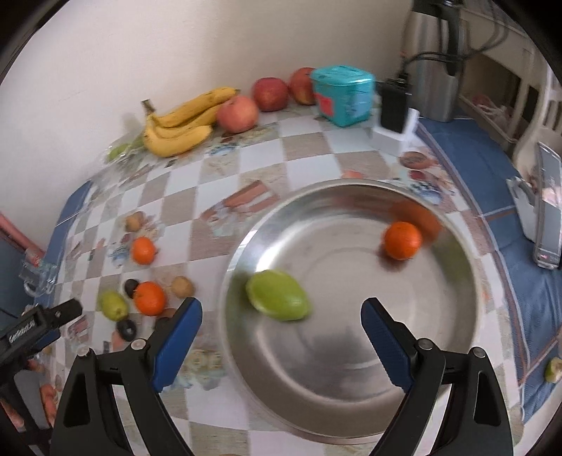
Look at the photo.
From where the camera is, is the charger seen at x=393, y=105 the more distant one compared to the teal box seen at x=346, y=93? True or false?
False
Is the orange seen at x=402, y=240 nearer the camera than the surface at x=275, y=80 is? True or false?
True
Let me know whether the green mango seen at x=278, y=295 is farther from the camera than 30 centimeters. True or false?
False
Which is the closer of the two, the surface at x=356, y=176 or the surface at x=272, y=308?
surface at x=272, y=308
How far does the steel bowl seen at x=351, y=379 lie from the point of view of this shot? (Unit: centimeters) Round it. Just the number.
15
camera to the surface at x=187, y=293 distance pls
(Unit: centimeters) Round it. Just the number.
20
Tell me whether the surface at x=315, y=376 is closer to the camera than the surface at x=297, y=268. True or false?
True
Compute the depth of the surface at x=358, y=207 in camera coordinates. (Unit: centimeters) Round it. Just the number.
21
